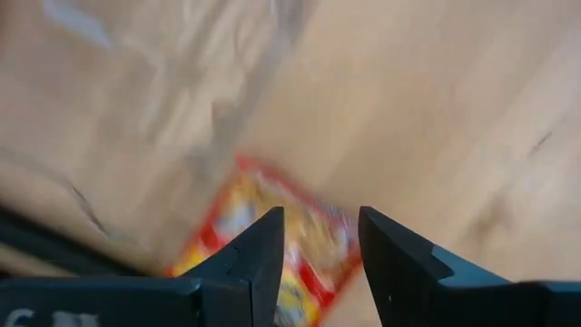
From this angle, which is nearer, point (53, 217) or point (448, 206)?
point (53, 217)

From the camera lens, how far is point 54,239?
0.236 m

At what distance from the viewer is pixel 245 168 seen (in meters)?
0.240

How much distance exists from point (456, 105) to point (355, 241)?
5.56 inches

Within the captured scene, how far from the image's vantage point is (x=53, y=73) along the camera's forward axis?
206 millimetres

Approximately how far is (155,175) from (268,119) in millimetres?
100

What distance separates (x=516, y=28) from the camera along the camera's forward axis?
9.21 inches

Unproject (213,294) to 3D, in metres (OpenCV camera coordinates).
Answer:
(-0.011, 0.018, 0.040)

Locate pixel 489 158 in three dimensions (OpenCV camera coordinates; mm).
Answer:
(176, -7, 260)

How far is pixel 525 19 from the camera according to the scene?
233mm

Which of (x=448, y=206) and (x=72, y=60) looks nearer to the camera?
(x=72, y=60)

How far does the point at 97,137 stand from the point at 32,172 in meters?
0.057

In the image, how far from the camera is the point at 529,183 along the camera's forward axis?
27.1 cm

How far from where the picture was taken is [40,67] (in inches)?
8.06

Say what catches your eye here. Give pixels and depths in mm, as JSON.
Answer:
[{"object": "red-orange packet", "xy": [309, 242], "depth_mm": 229}]

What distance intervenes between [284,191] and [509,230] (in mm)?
226

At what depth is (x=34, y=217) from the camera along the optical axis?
230 millimetres
